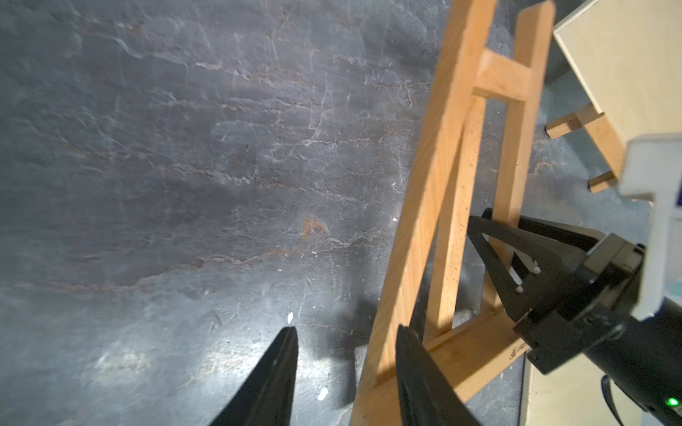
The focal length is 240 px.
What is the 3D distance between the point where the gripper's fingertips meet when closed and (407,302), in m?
0.06

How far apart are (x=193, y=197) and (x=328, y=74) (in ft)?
0.39

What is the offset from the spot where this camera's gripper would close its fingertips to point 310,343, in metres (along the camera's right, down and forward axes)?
(-0.024, 0.038, 0.068)

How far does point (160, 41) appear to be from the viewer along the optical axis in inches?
5.03

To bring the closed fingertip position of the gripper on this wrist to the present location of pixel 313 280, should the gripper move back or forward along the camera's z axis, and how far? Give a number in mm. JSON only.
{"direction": "forward", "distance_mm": 70}

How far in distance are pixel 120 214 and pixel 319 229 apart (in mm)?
107

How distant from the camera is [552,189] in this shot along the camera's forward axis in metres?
0.33

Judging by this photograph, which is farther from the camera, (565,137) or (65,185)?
(565,137)

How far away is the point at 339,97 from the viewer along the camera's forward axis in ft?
0.58

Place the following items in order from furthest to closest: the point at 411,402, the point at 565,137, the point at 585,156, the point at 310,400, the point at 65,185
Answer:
the point at 585,156
the point at 565,137
the point at 310,400
the point at 65,185
the point at 411,402

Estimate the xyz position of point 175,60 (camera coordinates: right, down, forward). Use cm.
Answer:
(-9.3, -7.5, 13.1)

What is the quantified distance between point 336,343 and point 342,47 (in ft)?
0.67

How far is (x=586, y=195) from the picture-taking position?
1.250ft

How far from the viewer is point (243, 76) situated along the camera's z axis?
14.6cm

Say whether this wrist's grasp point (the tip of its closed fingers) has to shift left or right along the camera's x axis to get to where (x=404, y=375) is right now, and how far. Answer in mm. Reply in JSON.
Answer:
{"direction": "right", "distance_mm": 20}

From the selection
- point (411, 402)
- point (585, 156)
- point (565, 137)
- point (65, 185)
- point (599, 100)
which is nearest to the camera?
point (411, 402)

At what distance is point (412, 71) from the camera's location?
211 millimetres

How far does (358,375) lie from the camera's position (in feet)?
0.59

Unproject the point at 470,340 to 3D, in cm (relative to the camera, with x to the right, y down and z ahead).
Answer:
(9.4, 9.3, 17.7)

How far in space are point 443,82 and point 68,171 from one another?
18.5 centimetres

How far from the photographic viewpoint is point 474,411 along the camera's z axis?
242mm

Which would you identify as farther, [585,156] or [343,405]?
[585,156]

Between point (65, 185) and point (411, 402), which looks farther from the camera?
point (65, 185)

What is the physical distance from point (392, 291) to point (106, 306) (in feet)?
0.48

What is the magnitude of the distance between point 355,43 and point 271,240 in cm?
15.3

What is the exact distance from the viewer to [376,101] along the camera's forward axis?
192mm

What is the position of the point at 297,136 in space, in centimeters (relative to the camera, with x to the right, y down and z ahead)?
(-3.2, -4.4, 16.2)
